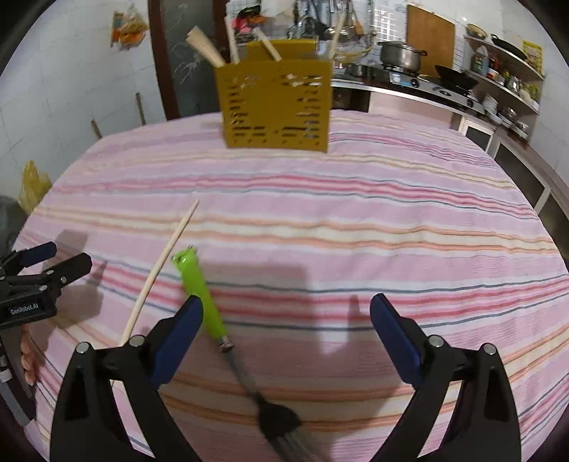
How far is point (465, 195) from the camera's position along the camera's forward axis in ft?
0.697

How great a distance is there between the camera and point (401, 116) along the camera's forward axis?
91.0 cm

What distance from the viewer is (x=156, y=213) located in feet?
0.690

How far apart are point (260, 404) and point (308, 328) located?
0.057 meters

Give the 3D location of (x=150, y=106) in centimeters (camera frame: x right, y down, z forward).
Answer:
(-113.1, -107.2, 135.6)

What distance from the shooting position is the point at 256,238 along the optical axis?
0.180 metres

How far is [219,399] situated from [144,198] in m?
0.237

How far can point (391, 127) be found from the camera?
0.348m

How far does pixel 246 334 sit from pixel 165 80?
1.903 metres

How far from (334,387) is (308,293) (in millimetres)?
67

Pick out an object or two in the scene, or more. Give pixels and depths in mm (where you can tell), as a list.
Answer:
- green-handled brush [205,295]: 139 mm
- pot [402,55]
- single wooden chopstick [160,265]: 164 mm
- yellow slotted utensil holder [276,107]: 253 mm
- pink striped cloth [356,220]: 190 mm

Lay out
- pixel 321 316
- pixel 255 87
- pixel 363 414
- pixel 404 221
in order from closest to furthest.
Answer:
pixel 363 414, pixel 321 316, pixel 404 221, pixel 255 87

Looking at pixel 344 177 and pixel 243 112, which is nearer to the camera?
pixel 344 177

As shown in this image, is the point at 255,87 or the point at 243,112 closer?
the point at 255,87

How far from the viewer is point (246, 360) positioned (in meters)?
0.115

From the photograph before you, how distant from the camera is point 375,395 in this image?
0.095 metres

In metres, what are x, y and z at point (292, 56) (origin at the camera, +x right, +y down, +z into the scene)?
(0.011, -0.266, 0.251)

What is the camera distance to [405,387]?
9.5 cm
